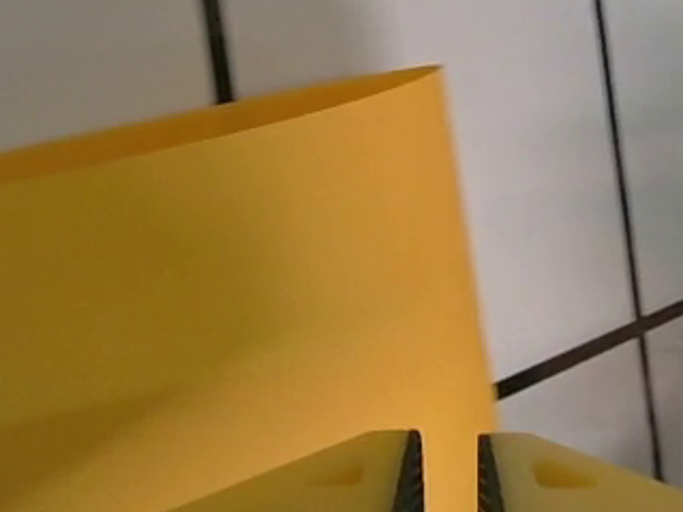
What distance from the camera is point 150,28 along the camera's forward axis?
0.427ft

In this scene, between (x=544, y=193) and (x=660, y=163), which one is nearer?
(x=544, y=193)

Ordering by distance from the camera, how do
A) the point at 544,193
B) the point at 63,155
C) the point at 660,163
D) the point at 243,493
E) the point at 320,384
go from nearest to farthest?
the point at 243,493 → the point at 63,155 → the point at 320,384 → the point at 544,193 → the point at 660,163

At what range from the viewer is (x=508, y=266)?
0.574ft

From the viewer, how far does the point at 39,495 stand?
0.401ft

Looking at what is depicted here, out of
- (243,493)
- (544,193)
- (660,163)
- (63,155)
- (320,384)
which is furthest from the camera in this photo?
(660,163)

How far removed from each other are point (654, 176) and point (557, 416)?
6.5cm

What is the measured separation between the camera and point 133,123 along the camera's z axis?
12.9cm

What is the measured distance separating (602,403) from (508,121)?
0.070 meters

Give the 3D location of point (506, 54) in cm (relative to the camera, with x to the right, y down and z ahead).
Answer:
(3.5, -4.2, 17.3)

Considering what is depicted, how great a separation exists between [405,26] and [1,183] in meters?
0.078

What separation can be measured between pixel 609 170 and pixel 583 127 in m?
0.013

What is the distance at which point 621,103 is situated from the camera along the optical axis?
0.196 metres

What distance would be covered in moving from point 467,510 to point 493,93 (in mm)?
83

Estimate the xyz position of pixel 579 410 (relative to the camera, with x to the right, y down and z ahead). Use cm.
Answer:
(5.3, 3.4, 18.9)

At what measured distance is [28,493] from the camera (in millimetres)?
122

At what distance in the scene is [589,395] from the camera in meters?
0.191

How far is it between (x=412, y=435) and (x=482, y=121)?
0.311 ft

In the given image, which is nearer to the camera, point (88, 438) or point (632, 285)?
point (88, 438)

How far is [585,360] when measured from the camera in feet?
0.623

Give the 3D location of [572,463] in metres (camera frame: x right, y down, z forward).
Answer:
(0.022, 0.020, 0.081)

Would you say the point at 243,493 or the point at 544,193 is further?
the point at 544,193

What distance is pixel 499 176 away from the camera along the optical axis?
0.173 m
